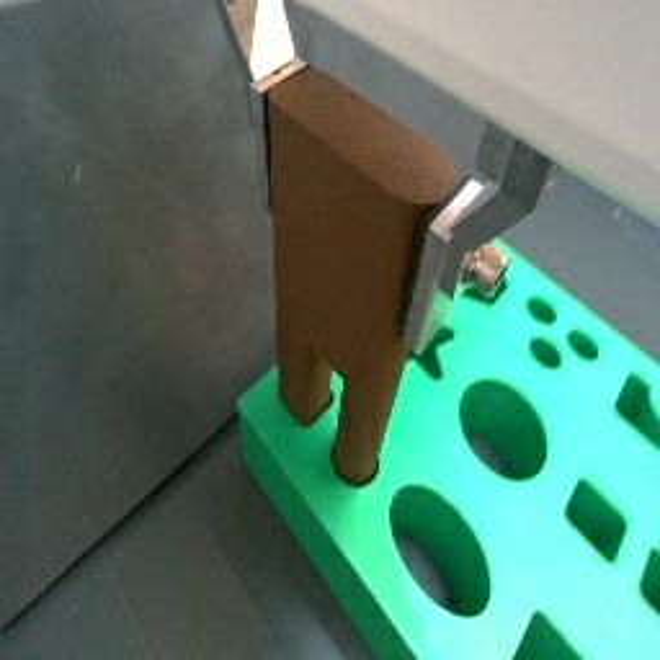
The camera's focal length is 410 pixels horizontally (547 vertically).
viewer distance to the spot at pixel (27, 522) ... 210 millimeters
the spot at pixel (496, 470) or the spot at pixel (393, 310) farther away ... the spot at pixel (496, 470)
shallower of the spot at pixel (45, 406) and the spot at pixel (210, 256) ... the spot at pixel (45, 406)
